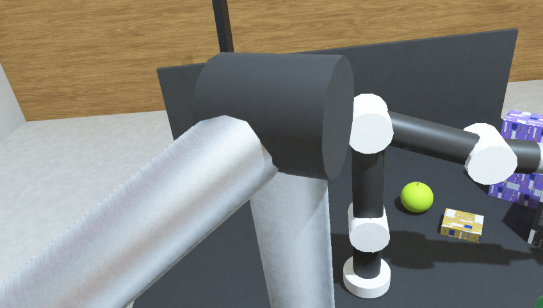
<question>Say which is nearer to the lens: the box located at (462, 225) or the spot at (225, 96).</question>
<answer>spot at (225, 96)</answer>
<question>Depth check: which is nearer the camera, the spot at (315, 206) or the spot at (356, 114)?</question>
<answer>spot at (315, 206)</answer>
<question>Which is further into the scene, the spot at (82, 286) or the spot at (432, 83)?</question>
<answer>spot at (432, 83)</answer>
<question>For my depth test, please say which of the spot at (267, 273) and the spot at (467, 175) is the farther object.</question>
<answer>spot at (467, 175)</answer>
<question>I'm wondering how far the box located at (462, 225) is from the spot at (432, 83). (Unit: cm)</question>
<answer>57.5</answer>
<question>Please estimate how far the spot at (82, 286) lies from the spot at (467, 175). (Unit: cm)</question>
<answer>106.0</answer>
